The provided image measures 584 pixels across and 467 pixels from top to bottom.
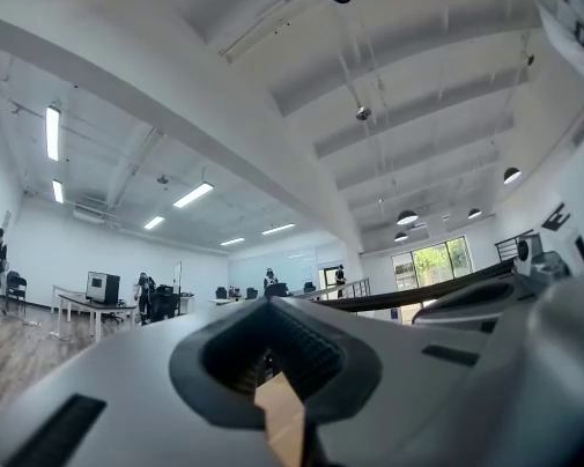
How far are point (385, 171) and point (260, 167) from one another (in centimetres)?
394.8

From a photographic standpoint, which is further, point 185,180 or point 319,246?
point 319,246

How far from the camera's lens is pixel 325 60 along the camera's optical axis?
1.66m

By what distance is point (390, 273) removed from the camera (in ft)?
19.46

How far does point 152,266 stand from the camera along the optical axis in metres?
4.48

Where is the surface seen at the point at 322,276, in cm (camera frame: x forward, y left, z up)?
(569.3, -98.3, -140.9)

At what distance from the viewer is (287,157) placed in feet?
7.07

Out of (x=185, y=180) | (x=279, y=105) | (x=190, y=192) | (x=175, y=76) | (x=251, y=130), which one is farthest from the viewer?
(x=185, y=180)

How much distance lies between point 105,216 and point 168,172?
276.4cm

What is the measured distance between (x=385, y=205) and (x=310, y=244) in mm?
2902

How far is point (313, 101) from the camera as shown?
210.1 centimetres

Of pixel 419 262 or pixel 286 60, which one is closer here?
pixel 286 60

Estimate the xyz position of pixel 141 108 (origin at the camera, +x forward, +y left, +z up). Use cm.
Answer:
(65.0, 89.8, 75.3)

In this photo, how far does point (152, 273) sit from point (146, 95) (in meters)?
5.65

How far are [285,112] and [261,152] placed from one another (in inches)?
47.57

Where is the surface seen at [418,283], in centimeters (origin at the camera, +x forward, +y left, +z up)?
(543.7, -431.1, -178.3)

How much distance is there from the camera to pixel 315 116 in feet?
8.58

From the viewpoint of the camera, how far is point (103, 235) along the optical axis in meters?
3.31

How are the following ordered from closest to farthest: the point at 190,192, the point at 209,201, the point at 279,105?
the point at 279,105, the point at 190,192, the point at 209,201

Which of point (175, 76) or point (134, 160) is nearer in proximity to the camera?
point (175, 76)

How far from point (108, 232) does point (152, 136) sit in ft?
12.23

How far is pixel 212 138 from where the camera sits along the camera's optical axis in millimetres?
1048

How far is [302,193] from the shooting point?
2.35 metres
